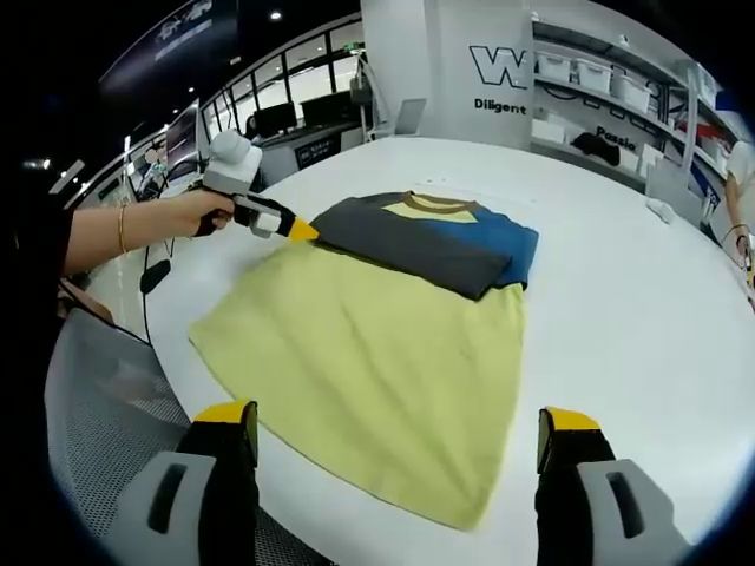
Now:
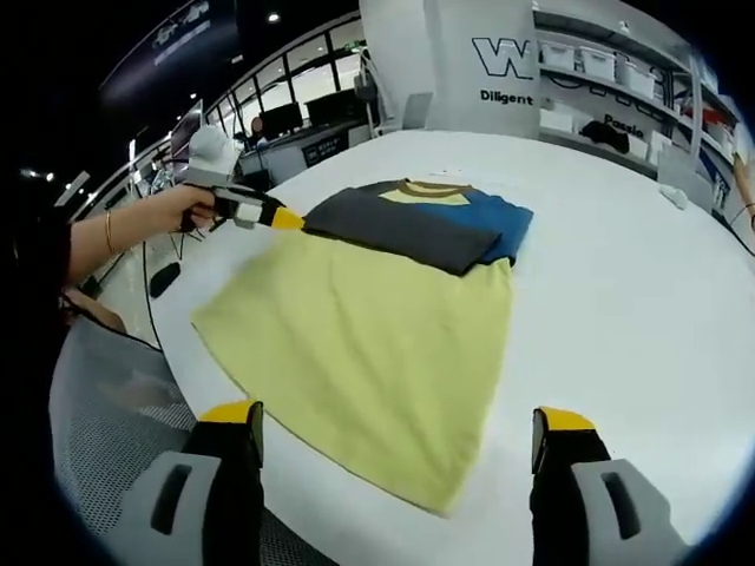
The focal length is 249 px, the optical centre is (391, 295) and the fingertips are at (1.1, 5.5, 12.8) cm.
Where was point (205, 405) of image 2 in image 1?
[200, 406]
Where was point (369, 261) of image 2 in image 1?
[380, 279]
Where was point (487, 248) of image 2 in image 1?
[500, 271]
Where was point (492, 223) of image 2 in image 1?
[502, 245]
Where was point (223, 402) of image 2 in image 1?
[218, 403]
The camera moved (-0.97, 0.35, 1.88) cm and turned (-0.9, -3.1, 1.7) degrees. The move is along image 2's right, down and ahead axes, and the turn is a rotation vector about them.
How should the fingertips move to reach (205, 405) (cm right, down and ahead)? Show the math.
In image 1: (200, 406)
Lens distortion: too large to triangulate
Depth ~ 18.2 cm
Right of the camera ~ -18.8 cm
Down from the camera ~ 11.1 cm
From the fingertips = (right, down, depth) - fingertips = (-18.8, 11.1, 18.2) - (1.1, 5.5, 12.8) = (-19.9, 5.6, 5.4) cm
If I closed now, would that point be between the fingertips? no
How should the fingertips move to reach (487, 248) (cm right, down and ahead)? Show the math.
In image 1: (500, 271)
Lens distortion: too large to triangulate
Depth ~ 26.5 cm
Right of the camera ~ 11.0 cm
Down from the camera ~ -5.4 cm
From the fingertips = (right, down, depth) - fingertips = (11.0, -5.4, 26.5) - (1.1, 5.5, 12.8) = (9.9, -10.9, 13.7) cm
If I closed now, would that point be between the fingertips? no
